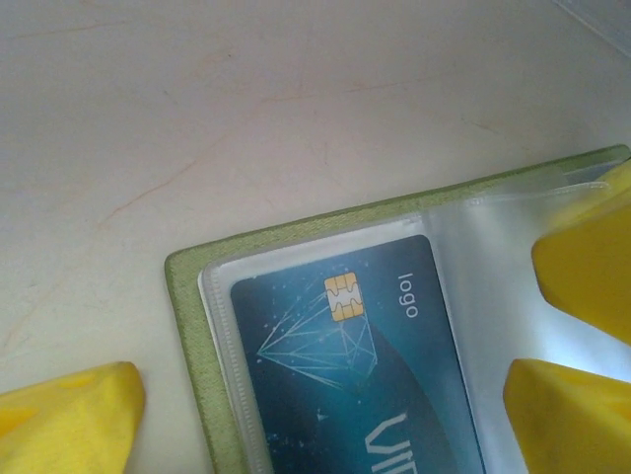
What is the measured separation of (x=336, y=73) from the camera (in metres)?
0.115

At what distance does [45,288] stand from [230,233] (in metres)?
0.046

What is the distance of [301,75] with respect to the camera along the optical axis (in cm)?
11.2

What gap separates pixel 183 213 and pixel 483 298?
8.9 centimetres

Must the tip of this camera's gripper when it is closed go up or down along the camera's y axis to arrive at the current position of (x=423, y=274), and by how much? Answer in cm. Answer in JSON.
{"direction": "up", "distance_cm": 2.5}

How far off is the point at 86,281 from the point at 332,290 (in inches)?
2.39

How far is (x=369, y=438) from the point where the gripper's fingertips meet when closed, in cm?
2.0

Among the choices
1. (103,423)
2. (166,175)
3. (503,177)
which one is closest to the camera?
(103,423)

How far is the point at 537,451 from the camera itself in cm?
8.0

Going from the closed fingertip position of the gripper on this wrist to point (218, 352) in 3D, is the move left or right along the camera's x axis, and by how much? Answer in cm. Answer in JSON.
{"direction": "left", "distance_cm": 2.5}

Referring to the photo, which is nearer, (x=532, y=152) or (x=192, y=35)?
(x=192, y=35)

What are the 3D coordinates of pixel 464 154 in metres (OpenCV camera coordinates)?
(0.048, -0.026, 0.123)

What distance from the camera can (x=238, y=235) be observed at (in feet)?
0.341

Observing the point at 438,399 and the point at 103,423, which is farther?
the point at 438,399

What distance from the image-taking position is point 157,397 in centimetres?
9.6

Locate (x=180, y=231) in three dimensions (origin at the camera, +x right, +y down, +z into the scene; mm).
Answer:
(-35, -1, 101)

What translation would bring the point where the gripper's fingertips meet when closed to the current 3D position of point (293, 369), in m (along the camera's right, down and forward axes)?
(-0.007, -0.002, 0.001)

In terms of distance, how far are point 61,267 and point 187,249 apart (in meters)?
0.030

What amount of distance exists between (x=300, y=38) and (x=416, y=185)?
0.182ft

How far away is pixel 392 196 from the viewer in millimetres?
116

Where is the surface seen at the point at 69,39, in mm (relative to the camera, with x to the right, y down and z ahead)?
(-63, -50, 98)

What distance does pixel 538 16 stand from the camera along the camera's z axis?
0.443 ft

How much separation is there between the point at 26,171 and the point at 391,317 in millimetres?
98

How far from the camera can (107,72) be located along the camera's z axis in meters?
0.099

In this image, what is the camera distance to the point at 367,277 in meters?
0.100

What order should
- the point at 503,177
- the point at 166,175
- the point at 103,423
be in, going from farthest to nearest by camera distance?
1. the point at 503,177
2. the point at 166,175
3. the point at 103,423

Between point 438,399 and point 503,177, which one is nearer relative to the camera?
point 438,399
